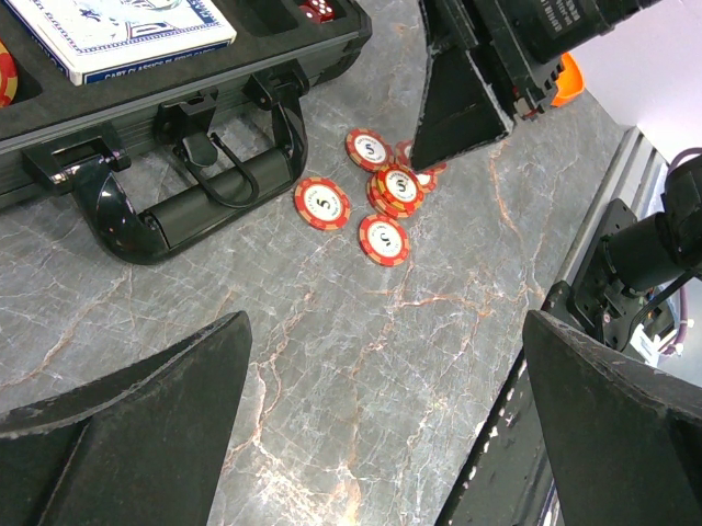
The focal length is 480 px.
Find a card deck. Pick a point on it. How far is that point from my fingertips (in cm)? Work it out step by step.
Where the fingertips would meet: pixel (386, 323), depth ≈ 14.9 cm
Card deck: pixel (122, 26), depth ≈ 22.0 cm
Forward = object depth − fingertip depth = 22.0 − 14.9 = 7.1 cm
Right of the fingertips ≈ -12.4 cm
Down from the fingertips ≈ -13.0 cm
Distance = √(forward² + right² + down²) = √(7.1² + (-12.4)² + (-13.0)²) = 19.3 cm
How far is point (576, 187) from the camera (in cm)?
51.2
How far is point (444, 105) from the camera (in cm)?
28.9
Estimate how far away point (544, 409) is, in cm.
12.8
